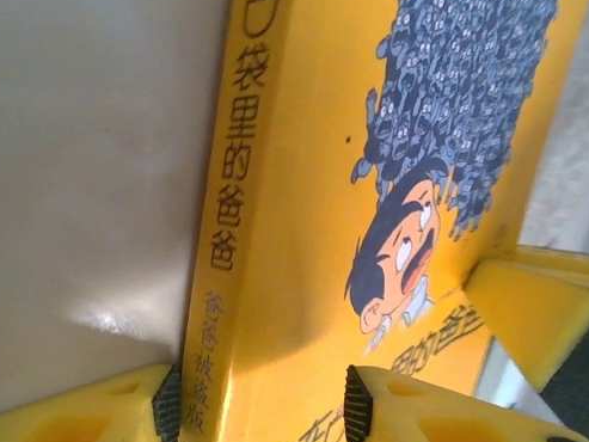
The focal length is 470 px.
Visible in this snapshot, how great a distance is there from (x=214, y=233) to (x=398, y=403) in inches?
1.59

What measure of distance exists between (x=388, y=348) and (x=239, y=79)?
0.296ft

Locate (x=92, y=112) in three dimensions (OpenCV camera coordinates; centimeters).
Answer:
(-2.8, -1.5, 6.3)

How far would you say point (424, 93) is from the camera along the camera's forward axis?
102 mm

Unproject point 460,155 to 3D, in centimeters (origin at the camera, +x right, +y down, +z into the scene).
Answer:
(4.4, -1.7, 12.8)

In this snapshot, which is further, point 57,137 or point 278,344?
point 278,344

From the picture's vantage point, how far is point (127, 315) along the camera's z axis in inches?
3.14

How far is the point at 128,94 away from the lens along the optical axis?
6.6 cm

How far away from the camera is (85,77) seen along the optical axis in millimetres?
61

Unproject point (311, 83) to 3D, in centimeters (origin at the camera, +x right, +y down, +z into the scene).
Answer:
(0.3, -2.2, 7.4)

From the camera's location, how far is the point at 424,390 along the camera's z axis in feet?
0.27

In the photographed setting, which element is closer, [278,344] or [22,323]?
[22,323]

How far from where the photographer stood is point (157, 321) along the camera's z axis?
0.282ft

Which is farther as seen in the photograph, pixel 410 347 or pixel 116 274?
pixel 410 347

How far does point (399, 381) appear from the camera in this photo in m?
0.08

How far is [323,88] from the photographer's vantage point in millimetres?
77

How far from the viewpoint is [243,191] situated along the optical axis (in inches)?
2.96

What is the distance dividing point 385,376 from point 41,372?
0.06 m

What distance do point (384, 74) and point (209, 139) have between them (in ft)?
0.11

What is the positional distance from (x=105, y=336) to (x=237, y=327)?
22mm

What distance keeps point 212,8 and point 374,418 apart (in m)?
0.07

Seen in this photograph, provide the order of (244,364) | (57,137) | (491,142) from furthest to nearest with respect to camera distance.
1. (491,142)
2. (244,364)
3. (57,137)

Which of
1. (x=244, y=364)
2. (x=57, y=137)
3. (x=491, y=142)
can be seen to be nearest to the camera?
(x=57, y=137)
